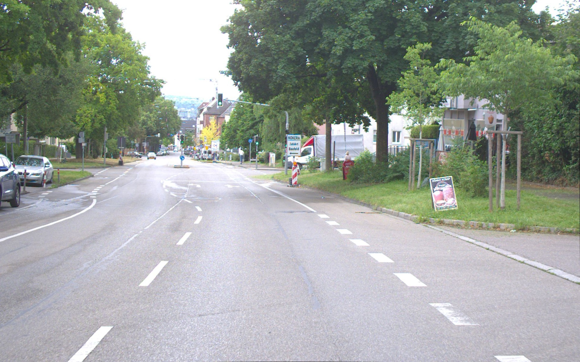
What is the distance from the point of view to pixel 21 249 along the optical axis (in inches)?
680

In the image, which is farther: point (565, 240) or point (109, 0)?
point (109, 0)

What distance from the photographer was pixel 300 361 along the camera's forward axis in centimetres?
806

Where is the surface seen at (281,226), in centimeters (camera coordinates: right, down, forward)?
(-15, 112, 2382)

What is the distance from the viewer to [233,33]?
1713 inches

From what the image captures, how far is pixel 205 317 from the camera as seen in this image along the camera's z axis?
33.6ft

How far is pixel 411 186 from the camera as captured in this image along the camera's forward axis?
38527 mm

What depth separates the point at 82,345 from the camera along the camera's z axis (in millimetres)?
8697

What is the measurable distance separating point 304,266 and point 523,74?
10.3 metres

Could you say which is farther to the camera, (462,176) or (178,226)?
(462,176)

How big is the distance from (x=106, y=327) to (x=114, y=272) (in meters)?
4.58

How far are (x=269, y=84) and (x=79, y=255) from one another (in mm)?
35082

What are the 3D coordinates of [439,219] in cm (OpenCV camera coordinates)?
(356, 99, 2444)

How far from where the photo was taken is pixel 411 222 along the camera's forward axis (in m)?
24.7

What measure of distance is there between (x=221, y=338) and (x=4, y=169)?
72.6 feet

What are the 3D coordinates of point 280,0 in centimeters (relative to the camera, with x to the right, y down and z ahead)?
(-32, -723, 4258)

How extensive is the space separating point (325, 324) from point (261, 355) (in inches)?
64.5

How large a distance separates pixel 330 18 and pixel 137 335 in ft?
119

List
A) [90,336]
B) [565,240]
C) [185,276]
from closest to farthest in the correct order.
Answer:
[90,336]
[185,276]
[565,240]

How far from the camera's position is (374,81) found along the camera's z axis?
163ft

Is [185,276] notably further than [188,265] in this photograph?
No

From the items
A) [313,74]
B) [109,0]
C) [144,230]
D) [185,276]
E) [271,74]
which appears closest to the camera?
[185,276]

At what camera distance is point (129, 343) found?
880 cm
